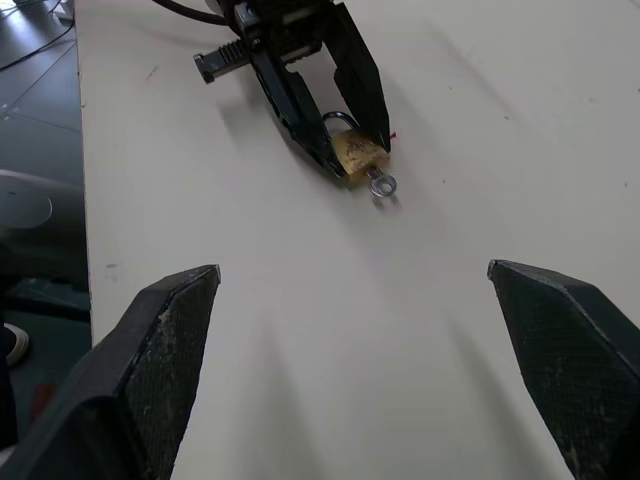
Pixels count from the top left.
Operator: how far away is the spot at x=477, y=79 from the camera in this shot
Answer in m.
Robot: Estimated at 0.25 metres.
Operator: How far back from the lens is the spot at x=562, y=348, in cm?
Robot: 7 centimetres or so.
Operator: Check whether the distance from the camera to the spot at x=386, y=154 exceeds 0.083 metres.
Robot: yes
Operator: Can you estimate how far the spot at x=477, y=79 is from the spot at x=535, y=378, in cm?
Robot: I get 22 centimetres.
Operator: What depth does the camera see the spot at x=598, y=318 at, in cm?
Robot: Maybe 7 centimetres.
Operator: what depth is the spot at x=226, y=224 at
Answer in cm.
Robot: Depth: 19 centimetres.
